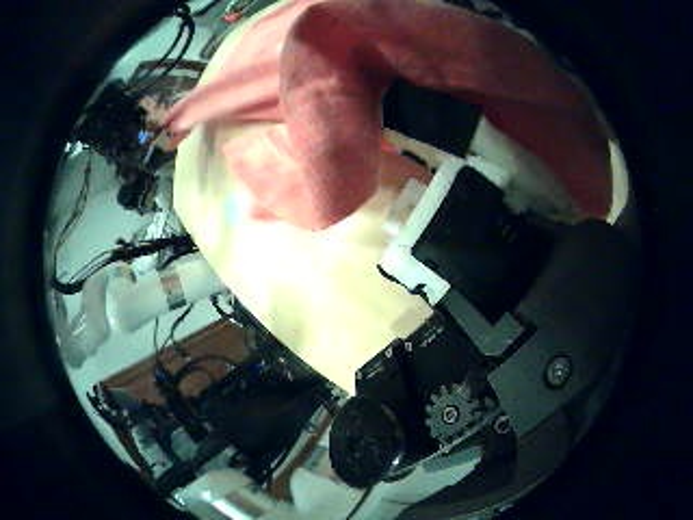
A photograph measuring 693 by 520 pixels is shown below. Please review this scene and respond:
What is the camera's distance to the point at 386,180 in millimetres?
106

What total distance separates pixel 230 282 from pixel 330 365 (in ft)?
0.732

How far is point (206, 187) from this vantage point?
0.238 meters

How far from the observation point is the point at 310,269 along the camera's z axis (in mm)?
158

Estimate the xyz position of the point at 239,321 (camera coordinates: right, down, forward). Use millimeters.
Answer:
(-297, 192, 406)

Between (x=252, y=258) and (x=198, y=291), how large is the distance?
0.230 meters

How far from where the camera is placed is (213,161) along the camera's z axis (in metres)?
0.212

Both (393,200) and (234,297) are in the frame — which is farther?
(234,297)

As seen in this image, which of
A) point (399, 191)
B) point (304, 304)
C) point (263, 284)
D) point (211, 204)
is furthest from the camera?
point (211, 204)

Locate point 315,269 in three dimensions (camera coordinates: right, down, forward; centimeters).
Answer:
(-2.5, 1.3, 15.6)

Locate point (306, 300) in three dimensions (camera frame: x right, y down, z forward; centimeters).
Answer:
(-3.8, 4.8, 17.2)

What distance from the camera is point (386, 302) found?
0.129 m

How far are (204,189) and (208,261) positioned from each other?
15.4cm

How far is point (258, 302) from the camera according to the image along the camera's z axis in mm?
226

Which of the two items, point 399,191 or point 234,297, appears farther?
point 234,297

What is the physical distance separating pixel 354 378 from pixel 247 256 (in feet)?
0.697

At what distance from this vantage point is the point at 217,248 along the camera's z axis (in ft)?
0.845

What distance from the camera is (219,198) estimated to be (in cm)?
21.9

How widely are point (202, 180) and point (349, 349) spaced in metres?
0.393

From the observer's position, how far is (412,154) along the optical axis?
9.3 centimetres

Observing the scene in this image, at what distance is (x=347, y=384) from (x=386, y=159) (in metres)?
0.253

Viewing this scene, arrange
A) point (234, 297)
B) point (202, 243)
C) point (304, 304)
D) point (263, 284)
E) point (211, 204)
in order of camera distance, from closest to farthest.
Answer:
point (304, 304), point (263, 284), point (211, 204), point (202, 243), point (234, 297)
